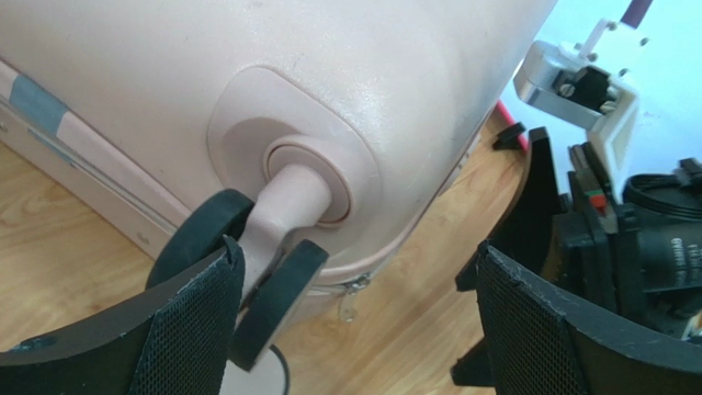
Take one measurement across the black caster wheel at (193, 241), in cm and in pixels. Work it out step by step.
Real span ≈ 4.3 cm
Endpoints: (148, 276), (248, 199)
Span in pixels = √((248 − 148)² + (276 − 199)²) = 126 px
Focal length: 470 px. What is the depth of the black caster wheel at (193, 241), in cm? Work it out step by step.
Depth = focal length × real span / span in pixels = 470 × 4.3 / 126 = 16.0 cm
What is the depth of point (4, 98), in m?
0.249
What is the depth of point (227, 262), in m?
0.138
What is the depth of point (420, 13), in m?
0.235
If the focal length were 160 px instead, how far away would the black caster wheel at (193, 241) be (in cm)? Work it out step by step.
Depth = focal length × real span / span in pixels = 160 × 4.3 / 126 = 5.5 cm
